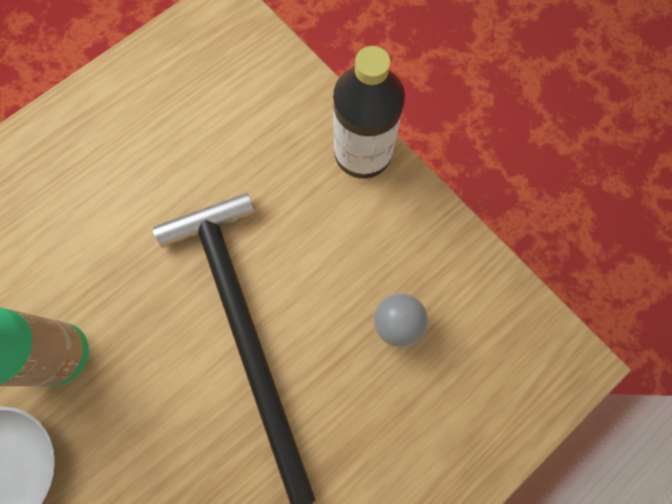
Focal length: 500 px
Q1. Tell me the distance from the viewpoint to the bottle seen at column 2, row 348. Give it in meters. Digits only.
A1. 0.418

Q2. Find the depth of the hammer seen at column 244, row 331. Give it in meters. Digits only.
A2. 0.527

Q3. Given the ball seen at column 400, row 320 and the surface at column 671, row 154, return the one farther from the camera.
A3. surface at column 671, row 154

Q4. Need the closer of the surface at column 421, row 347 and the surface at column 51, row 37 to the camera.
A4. surface at column 421, row 347

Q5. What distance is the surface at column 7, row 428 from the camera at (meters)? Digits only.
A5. 0.523

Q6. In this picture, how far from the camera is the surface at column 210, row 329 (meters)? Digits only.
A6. 0.553

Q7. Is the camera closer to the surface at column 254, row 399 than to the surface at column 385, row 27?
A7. yes

